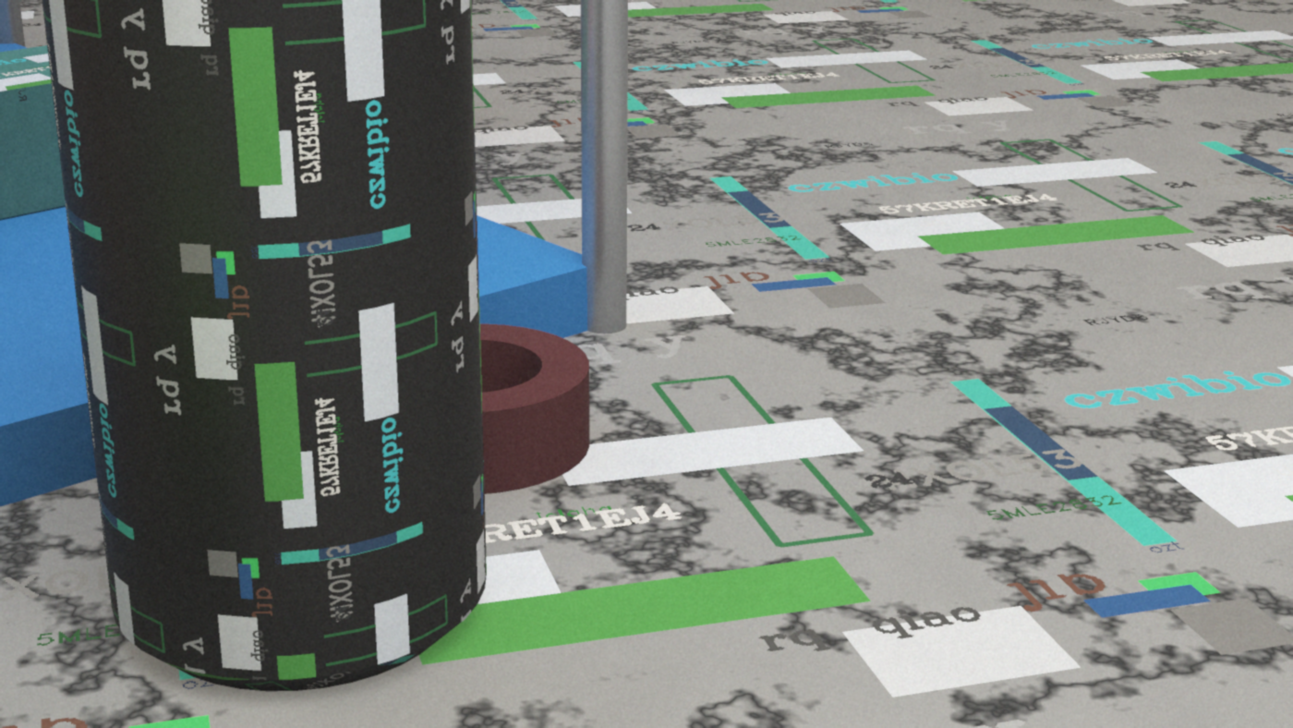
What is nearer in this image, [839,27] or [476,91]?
[476,91]

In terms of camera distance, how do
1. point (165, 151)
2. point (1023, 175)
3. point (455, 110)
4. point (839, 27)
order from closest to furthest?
1. point (165, 151)
2. point (455, 110)
3. point (1023, 175)
4. point (839, 27)

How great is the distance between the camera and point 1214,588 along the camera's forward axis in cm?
34.7

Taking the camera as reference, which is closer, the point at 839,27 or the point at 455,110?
the point at 455,110

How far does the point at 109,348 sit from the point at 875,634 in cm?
14.4

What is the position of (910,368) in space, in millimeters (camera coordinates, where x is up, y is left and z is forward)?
(-1, -66, 452)

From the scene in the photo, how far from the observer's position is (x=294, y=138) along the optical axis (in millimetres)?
269

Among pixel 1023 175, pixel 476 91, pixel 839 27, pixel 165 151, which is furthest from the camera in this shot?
pixel 839 27

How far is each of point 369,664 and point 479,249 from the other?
19.2 centimetres

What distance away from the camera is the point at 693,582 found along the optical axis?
0.347 metres

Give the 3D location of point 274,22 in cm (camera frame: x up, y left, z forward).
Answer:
(5.0, 5.4, 26.2)

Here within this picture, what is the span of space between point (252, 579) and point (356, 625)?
0.019m

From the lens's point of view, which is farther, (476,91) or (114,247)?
(476,91)

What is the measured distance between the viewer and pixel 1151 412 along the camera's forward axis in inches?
16.81

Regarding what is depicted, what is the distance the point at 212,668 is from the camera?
11.92 inches

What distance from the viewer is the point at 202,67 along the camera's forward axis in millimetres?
264

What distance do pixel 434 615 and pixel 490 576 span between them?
0.121 feet

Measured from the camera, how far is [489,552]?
0.358 metres

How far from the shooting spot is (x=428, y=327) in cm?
29.4

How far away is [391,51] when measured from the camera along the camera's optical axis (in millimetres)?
273

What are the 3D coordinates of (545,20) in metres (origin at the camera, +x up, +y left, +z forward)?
(0.165, 0.049, 0.865)

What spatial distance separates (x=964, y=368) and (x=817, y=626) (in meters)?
0.138

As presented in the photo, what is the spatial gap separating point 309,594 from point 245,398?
0.119 feet
